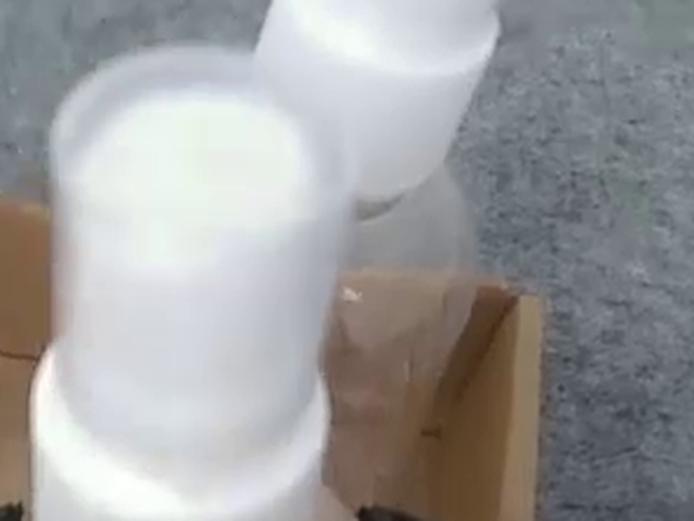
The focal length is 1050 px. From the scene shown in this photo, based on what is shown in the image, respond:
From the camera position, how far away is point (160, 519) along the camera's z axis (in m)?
0.092

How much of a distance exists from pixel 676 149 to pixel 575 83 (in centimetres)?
3.3

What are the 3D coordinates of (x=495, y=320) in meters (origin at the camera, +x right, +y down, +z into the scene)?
(0.032, 0.013, 0.234)

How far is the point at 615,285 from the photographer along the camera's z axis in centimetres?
27.6

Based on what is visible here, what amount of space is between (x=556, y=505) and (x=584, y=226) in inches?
3.01

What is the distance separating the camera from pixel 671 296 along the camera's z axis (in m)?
0.277

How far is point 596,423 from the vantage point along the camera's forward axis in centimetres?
25.8

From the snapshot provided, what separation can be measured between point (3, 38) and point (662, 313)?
21.6 centimetres

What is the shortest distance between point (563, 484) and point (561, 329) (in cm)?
4.0

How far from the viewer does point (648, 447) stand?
256mm

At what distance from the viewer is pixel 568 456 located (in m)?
0.253

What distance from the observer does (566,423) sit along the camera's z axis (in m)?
0.258

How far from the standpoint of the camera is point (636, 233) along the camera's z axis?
28.6 centimetres

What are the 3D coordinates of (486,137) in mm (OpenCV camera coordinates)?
(38, -34, 302)

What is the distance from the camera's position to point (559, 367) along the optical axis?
0.265m

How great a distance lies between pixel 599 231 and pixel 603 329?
2.9cm

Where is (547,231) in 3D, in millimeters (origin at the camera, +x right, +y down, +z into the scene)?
(52, -7, 283)
